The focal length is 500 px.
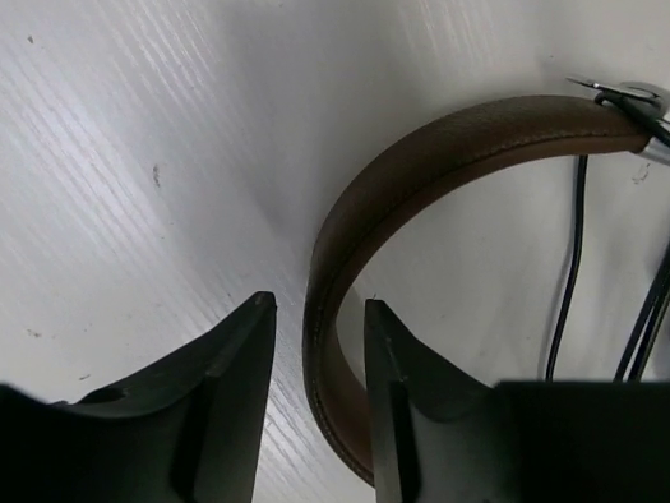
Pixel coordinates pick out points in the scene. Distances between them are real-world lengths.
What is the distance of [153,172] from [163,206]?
0.036 ft

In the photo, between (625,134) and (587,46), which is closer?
(625,134)

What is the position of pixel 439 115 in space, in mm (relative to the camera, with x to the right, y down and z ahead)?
(32, -41, 152)

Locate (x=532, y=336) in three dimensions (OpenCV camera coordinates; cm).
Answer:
(7.5, 3.2, 18.9)

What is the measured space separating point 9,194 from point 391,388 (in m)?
0.137

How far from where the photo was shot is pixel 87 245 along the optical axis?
0.534 feet

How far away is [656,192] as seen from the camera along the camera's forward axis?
0.167 metres

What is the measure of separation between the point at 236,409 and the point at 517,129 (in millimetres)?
91

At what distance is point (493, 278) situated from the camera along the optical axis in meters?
0.178

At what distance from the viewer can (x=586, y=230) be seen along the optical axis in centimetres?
17.2

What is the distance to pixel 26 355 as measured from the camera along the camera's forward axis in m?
0.179

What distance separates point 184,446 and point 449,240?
4.74 inches

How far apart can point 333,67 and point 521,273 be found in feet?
0.316

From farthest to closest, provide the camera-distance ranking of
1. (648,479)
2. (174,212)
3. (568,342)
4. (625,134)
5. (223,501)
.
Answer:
(568,342)
(174,212)
(625,134)
(223,501)
(648,479)

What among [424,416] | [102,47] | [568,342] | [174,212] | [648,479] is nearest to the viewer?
[648,479]

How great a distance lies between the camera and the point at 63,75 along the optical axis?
0.141 m

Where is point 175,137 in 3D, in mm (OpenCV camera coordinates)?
(-48, -34, 150)

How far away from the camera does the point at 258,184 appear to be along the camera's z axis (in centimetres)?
15.8

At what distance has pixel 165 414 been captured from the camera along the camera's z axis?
63mm

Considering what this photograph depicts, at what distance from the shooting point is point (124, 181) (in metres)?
0.155

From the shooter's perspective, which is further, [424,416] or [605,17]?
[605,17]

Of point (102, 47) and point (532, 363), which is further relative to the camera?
point (532, 363)
